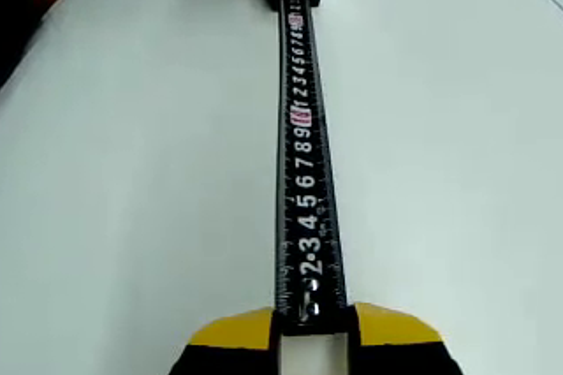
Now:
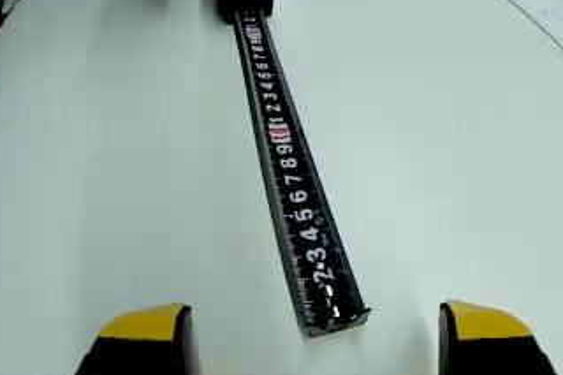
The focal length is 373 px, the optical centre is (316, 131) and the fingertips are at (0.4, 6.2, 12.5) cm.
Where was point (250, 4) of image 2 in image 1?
out of view
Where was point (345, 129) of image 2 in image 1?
[378, 125]
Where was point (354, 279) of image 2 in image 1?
[343, 276]
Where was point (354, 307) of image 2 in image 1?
[336, 307]
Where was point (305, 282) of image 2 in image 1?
[288, 271]
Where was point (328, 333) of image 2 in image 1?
[306, 330]
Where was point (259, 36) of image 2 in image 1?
[301, 23]
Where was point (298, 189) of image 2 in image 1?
[306, 174]
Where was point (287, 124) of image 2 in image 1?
[311, 109]
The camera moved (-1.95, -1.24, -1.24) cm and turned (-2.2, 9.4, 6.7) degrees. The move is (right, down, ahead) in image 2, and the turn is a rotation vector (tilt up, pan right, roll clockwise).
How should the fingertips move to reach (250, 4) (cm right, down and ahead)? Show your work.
Match in image 1: out of view, so can't triangulate
Estimated depth ≈ 26.6 cm
Right of the camera ≈ -5.0 cm
Down from the camera ≈ -9.6 cm
From the fingertips = (right, down, depth) − fingertips = (-5.0, -9.6, 26.6) − (0.4, 6.2, 12.5) = (-5.4, -15.8, 14.1) cm
Is that point where the fingertips would close? no
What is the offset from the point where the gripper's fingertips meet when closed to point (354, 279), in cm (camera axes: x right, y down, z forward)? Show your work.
Match in image 1: (343, 276)
Lens distortion: small
With the camera's turn undone = (343, 276) rotated by (2.2, -9.4, -6.7) degrees = (298, 259)
Parallax in x = 298 − 354 = -56 px
Pixels from centre = 298 − 316 = -18 px
Depth = (focal length × move right − pixels from centre × move ahead) ÷ parallax = (373 × (-1.95) − (-18) × (-1.24)) ÷ (-56) = (-727.35 − 22.32) ÷ (-56) = -749.67 ÷ (-56) = 13.4 cm
Right of the camera ≈ 1.4 cm
Down from the camera ≈ 5.6 cm
From the fingertips = (right, down, depth) − fingertips = (1.4, 5.6, 13.4) − (0.4, 6.2, 12.5) = (1.0, -0.6, 0.9) cm
Is that point where the fingertips would close? maybe
